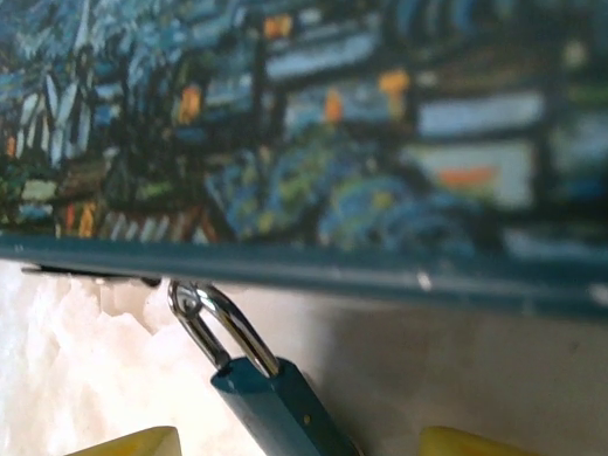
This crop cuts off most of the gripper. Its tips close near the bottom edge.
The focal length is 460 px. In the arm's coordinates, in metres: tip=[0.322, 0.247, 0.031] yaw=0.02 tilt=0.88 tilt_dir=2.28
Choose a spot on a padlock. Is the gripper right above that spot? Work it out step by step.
Padlock: at (274, 409)
Spot straight below the gripper: (300, 450)
Error right in the picture: about 0.001 m
Error up in the picture: about 0.009 m
Picture right, in the arm's axes = (cos(yaw), sin(yaw)) = (cos(0.02), sin(0.02)) = (1.000, 0.020)
Picture up, in the arm's axes = (-sin(yaw), cos(yaw)) = (-0.020, 1.000)
Move = error right * picture right + error up * picture up = 0.001 * (1.000, 0.020) + 0.009 * (-0.020, 1.000) = (0.001, 0.009) m
New position = tip + move = (0.322, 0.247) + (0.001, 0.009) = (0.323, 0.256) m
Length of the move = sqrt(0.001^2 + 0.009^2) = 0.009 m
Lined up (within 0.02 m)? 0.009 < 0.02, so yes
